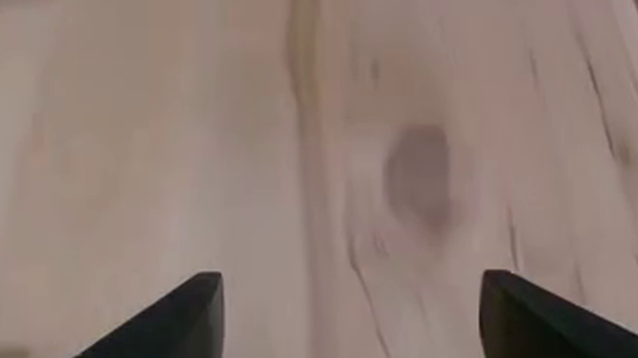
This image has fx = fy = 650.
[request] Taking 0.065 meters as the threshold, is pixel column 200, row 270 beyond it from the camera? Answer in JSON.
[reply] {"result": true}
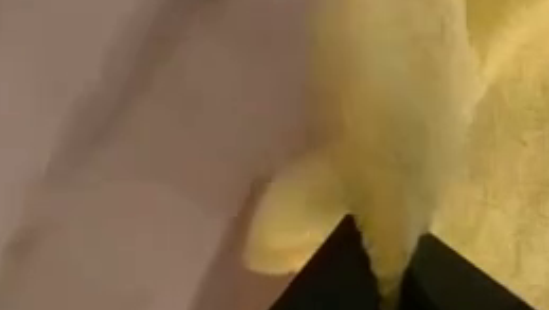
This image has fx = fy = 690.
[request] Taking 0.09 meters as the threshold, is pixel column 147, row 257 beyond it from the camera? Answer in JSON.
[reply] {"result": true}
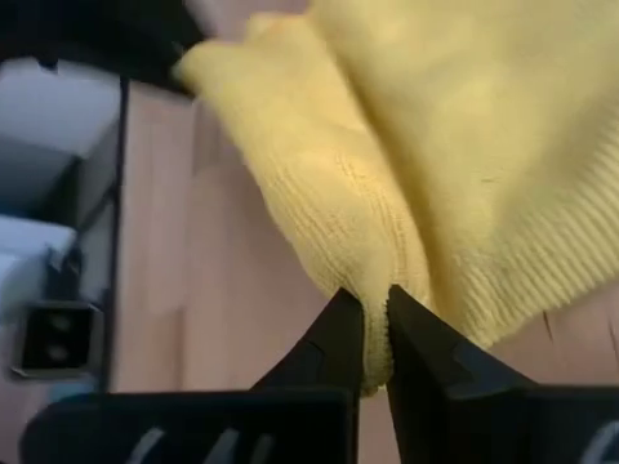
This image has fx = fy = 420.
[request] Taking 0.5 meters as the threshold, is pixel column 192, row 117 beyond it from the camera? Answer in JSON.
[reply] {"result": false}
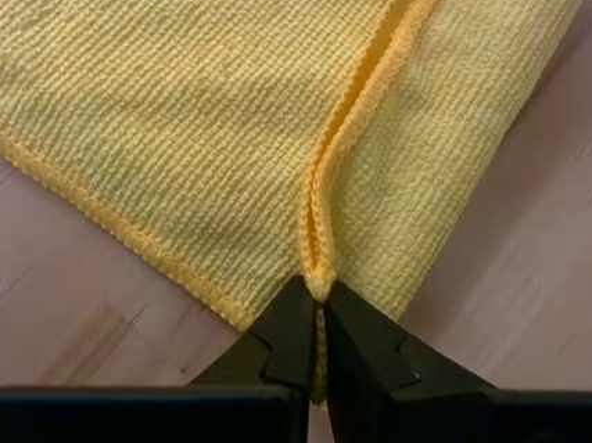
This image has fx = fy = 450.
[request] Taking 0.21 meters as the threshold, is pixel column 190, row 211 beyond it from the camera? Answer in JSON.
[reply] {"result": false}
